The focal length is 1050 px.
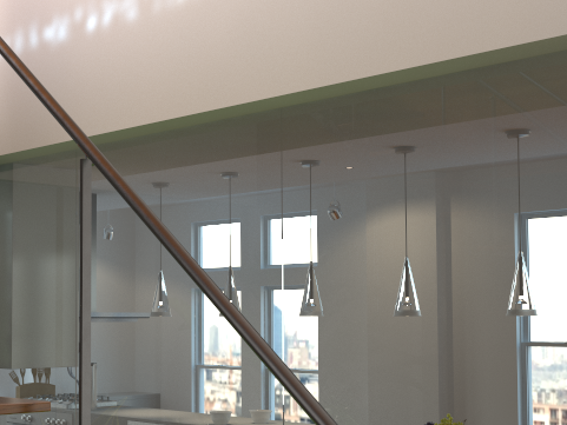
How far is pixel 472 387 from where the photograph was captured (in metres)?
3.14

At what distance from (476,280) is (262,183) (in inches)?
36.8

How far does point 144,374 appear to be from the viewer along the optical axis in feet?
13.5

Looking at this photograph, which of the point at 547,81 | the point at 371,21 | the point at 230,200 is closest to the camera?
the point at 547,81

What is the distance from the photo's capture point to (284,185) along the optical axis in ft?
12.1

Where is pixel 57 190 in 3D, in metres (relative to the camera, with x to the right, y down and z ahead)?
(-1.01, -0.10, 4.60)

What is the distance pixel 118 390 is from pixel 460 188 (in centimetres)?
176

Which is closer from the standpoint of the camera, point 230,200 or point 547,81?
point 547,81

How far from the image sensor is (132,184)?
4.25m

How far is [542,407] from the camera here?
2986 mm

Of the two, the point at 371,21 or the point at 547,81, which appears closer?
the point at 547,81

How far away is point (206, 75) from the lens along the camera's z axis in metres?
3.78

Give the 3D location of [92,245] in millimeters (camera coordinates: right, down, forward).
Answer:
(-812, 140, 4400)

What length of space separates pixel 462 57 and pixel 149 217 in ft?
4.70

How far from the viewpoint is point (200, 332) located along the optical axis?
3.92 m

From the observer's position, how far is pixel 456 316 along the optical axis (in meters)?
3.19

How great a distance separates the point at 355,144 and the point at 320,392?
0.84 metres

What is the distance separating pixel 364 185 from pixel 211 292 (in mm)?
1700

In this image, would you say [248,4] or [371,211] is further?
[248,4]

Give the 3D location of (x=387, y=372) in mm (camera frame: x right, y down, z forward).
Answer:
(325, 507, 3342)

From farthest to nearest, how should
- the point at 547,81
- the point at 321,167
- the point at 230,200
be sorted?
the point at 230,200 → the point at 321,167 → the point at 547,81

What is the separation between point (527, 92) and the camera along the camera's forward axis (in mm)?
3094

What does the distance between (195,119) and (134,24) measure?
49cm
